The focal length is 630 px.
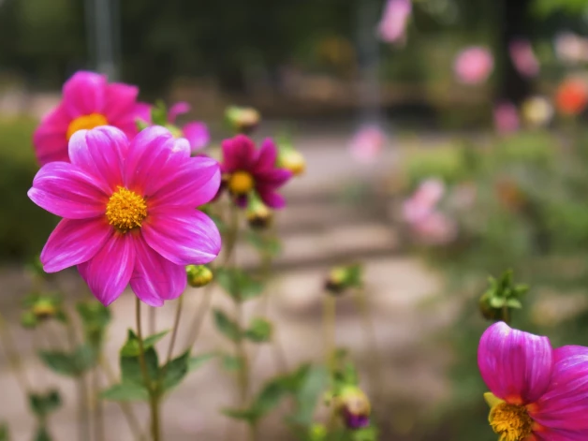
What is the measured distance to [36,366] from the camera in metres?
1.27

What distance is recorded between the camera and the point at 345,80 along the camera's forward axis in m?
3.39

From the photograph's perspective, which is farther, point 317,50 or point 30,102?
point 317,50

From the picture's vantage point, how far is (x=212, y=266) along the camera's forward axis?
0.35 metres

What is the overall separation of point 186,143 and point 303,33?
3661mm

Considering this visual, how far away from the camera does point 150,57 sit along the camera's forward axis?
11.1ft

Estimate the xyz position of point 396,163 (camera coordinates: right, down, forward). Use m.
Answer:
(0.48, -0.27, 2.98)

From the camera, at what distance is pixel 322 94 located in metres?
3.55

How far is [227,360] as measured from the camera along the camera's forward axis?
1.50ft

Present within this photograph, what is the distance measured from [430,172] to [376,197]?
13.0 inches

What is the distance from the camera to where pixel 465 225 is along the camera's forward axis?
153 cm

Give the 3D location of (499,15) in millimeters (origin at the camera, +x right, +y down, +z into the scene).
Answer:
(1138, -1135, 3493)

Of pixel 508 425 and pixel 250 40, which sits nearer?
pixel 508 425

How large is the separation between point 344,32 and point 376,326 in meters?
2.43

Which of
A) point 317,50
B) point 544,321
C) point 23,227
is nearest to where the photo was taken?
point 544,321

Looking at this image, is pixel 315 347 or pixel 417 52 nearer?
pixel 315 347

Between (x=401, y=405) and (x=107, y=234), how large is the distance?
1.07 metres

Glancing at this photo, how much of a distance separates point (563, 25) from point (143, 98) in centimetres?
223

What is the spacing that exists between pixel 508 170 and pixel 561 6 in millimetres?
398

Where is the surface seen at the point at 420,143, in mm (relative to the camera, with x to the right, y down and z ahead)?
(681, -412, 3389)

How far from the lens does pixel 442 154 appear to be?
275 centimetres

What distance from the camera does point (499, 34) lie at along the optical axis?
351cm

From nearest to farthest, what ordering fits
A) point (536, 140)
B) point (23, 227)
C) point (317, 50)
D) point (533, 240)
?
point (533, 240), point (23, 227), point (536, 140), point (317, 50)
